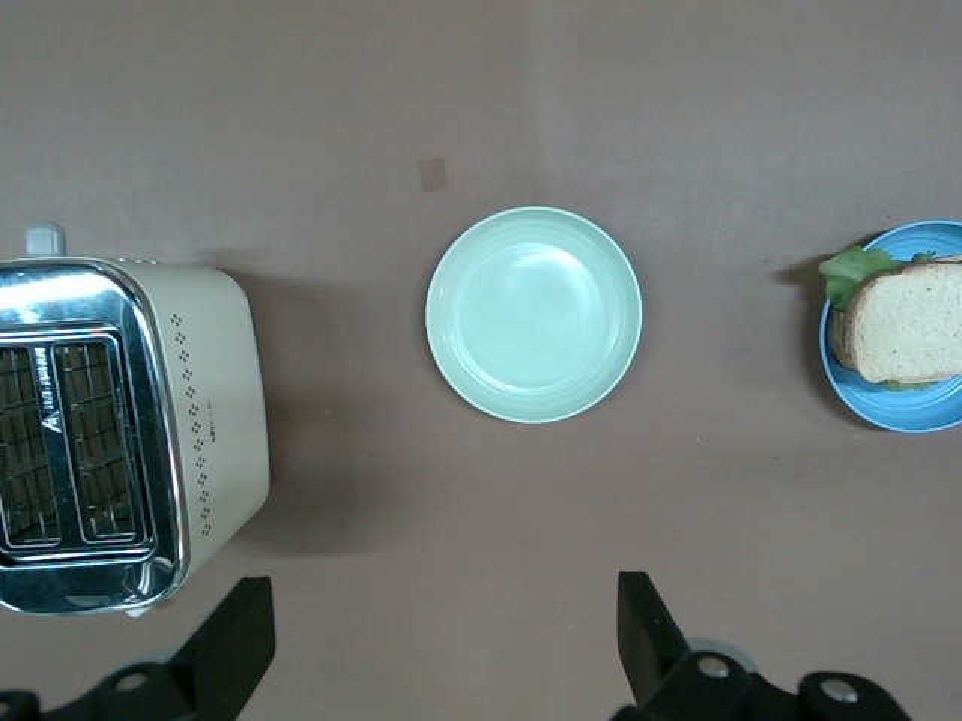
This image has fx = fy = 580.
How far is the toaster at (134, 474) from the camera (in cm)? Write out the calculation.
Physical span ≈ 25.3 cm
Opposite edges: (134, 260), (134, 615)
Span in pixels = 615 - 260 = 355 px
Distance = focal length × physical span / span in pixels = 580 × 25.3 / 355 = 41.3 cm
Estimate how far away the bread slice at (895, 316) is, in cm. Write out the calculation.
Physical span ≈ 9.7 cm
Opposite edges: (895, 271), (895, 380)
Span in pixels = 380 - 271 = 109 px
Distance = focal length × physical span / span in pixels = 580 × 9.7 / 109 = 51.6 cm
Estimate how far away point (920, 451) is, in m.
0.578
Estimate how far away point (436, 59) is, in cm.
52.9
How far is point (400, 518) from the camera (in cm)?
58.9
